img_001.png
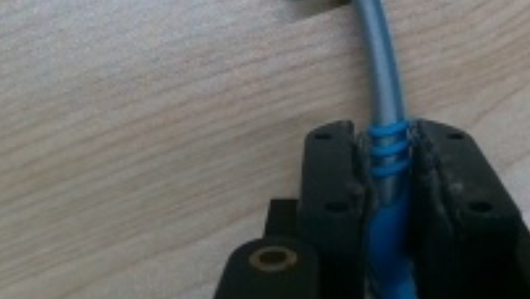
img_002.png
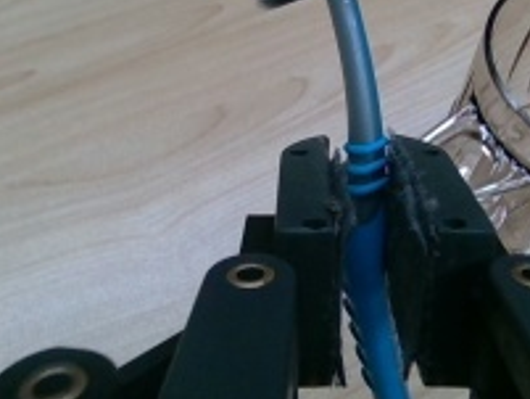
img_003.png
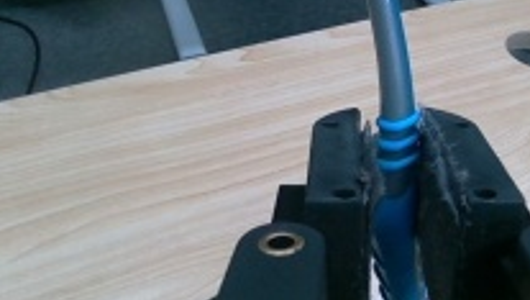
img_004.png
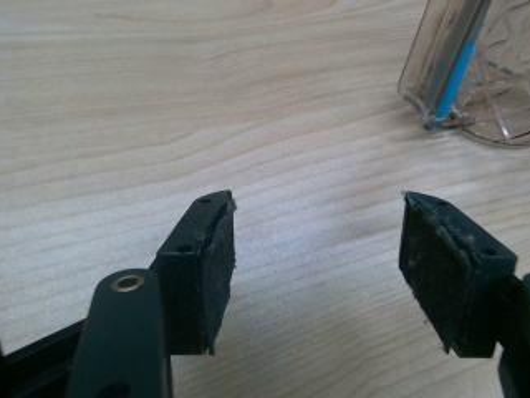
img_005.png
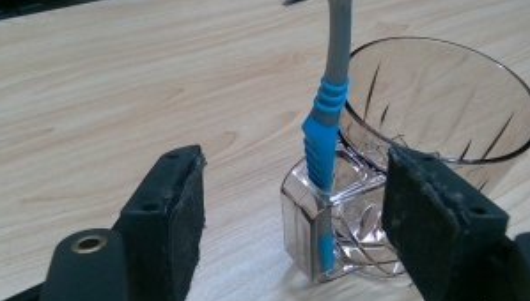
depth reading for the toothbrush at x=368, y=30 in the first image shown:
9.5 cm
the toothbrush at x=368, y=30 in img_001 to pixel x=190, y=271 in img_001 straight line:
5.8 cm
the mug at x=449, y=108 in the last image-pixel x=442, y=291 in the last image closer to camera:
pixel x=442, y=291 in the last image
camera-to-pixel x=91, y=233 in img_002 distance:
24.0 cm
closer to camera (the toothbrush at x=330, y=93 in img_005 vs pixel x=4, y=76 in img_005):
the toothbrush at x=330, y=93 in img_005
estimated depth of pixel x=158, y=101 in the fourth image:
16.6 cm
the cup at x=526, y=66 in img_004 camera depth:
14.0 cm
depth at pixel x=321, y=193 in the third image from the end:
8.0 cm
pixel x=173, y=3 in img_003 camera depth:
159.0 cm
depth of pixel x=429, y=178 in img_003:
9.1 cm
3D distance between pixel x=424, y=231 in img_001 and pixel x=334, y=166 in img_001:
1.6 cm
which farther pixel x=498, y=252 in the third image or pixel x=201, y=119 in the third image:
pixel x=201, y=119 in the third image
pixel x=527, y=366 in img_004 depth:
6.0 cm
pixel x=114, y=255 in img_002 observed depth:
23.6 cm
